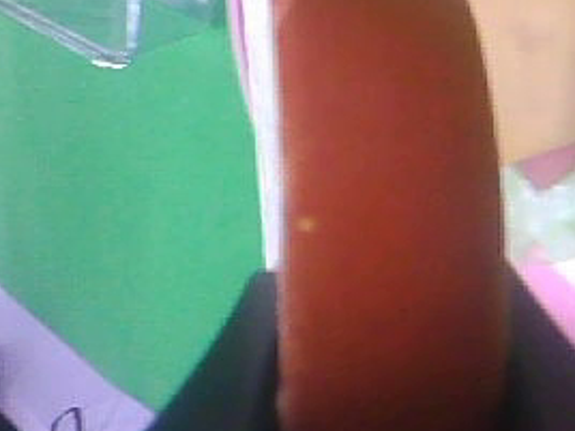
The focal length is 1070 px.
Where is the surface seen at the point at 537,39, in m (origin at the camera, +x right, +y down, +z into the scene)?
(0.066, -0.046, 0.278)

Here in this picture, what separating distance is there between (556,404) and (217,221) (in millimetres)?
370

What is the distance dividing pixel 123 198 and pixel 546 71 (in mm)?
268

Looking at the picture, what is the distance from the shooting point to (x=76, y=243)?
1.792ft

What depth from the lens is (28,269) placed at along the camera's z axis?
1.931 feet

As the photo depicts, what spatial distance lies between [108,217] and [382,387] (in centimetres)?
44.4

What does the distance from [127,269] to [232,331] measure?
1.377 feet

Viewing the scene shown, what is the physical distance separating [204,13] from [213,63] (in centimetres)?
2.0

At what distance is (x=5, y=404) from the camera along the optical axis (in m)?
1.194

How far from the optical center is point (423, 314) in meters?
0.082

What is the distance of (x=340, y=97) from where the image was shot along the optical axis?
0.081 meters

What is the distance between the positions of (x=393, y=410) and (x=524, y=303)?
27 mm

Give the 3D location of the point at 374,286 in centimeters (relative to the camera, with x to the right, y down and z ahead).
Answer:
(0.7, 0.5, 8.1)

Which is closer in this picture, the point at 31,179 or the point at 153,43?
the point at 153,43

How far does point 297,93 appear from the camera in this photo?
81 mm

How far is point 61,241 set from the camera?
21.89 inches

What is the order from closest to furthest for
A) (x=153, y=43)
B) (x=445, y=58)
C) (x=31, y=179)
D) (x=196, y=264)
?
1. (x=445, y=58)
2. (x=153, y=43)
3. (x=196, y=264)
4. (x=31, y=179)

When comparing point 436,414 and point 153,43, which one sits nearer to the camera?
point 436,414

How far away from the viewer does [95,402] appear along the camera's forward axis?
41.84 inches

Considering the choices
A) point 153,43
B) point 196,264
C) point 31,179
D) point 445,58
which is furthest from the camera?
point 31,179

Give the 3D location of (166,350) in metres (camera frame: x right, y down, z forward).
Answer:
(-0.055, 0.061, 0.512)

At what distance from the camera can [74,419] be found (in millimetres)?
1104

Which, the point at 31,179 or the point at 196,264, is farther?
the point at 31,179
